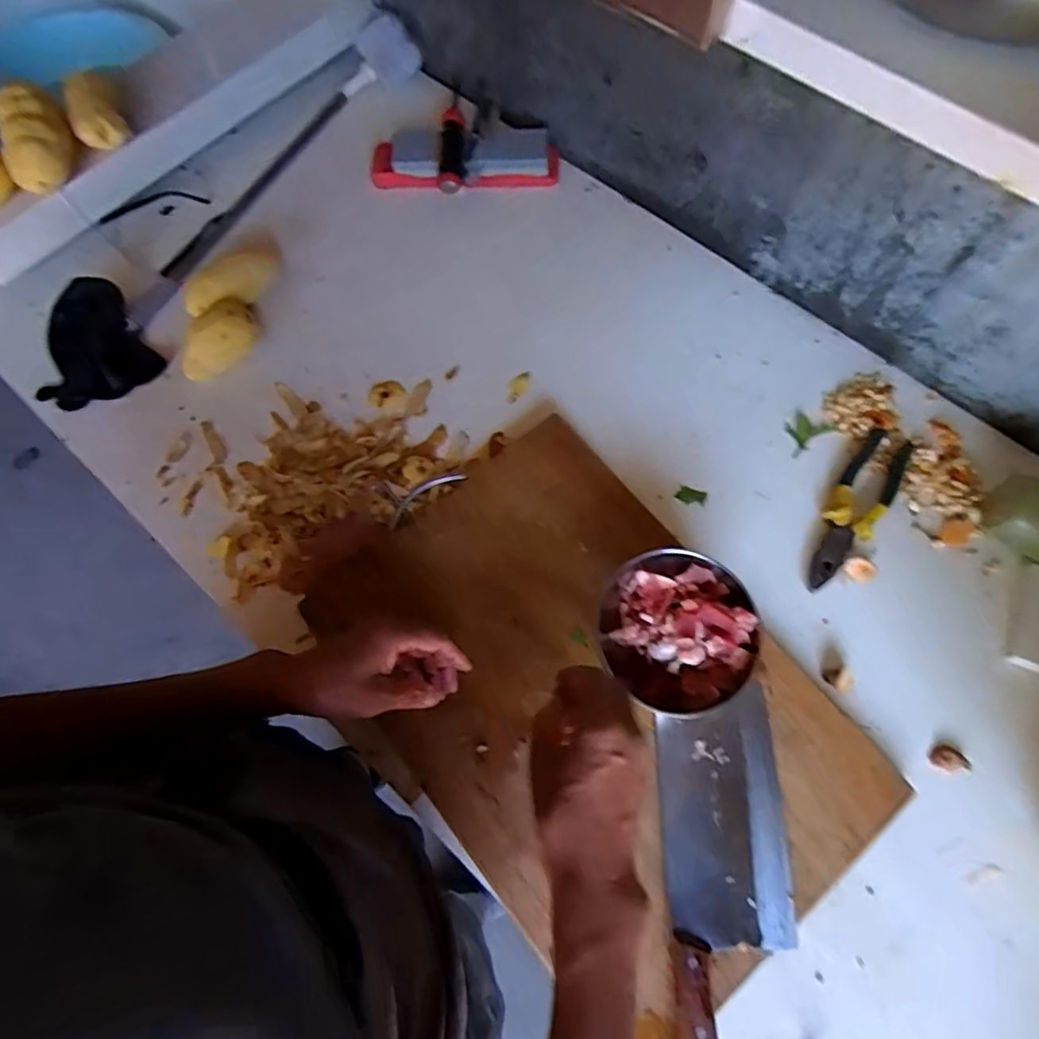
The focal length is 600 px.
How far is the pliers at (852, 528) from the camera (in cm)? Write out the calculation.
Edges: (903, 442), (819, 590)
Actual span parallel to the image plane ≈ 17.4 cm
Span in pixels = sqrt((903 - 819)^2 + (590 - 442)^2) = 170 px
Distance from the camera = focal length * actual span / span in pixels = 600 * 17.4 / 170 = 61.4 cm
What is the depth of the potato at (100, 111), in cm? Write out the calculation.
Edges: (82, 72), (107, 151)
Actual span parallel to the image plane ≈ 9.7 cm
Span in pixels = sqrt((107 - 82)^2 + (151 - 72)^2) = 83 px
Distance from the camera = focal length * actual span / span in pixels = 600 * 9.7 / 83 = 70.1 cm
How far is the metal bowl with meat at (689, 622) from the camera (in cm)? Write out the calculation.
Edges: (679, 548), (679, 716)
Actual span parallel to the image plane ≈ 14.9 cm
Span in pixels = 716 - 548 = 168 px
Distance from the camera = focal length * actual span / span in pixels = 600 * 14.9 / 168 = 53.2 cm
